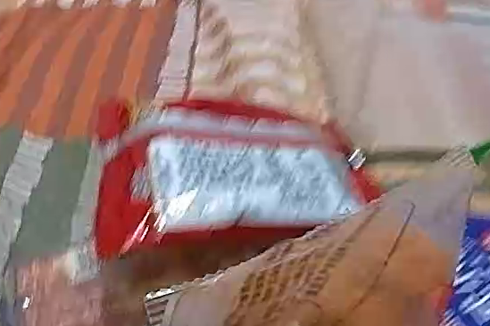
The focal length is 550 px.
<question>Which half of the picture (right or left) would you mask so that the long brown biscuit pack disappears?
[1] right [2] left</question>
<answer>[2] left</answer>
<question>If you covered the left half of this photo with your hand, would most of the long brown biscuit pack still be visible?
[1] no [2] yes</question>
<answer>[1] no</answer>
